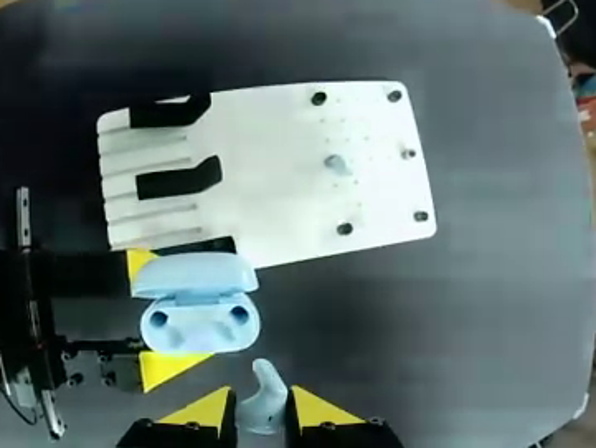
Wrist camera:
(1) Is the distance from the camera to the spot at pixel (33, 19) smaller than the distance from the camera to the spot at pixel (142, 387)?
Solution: no
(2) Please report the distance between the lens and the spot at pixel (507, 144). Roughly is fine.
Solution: I'd estimate 37 centimeters.
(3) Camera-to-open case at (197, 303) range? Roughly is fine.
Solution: Maybe 13 centimeters.
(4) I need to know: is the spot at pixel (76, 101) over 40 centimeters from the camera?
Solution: no
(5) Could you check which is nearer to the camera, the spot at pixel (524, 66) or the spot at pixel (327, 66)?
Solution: That's the spot at pixel (327, 66).
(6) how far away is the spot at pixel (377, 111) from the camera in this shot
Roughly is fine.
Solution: About 32 centimeters.
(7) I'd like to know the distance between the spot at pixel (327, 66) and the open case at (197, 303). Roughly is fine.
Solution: I'd say 28 centimeters.
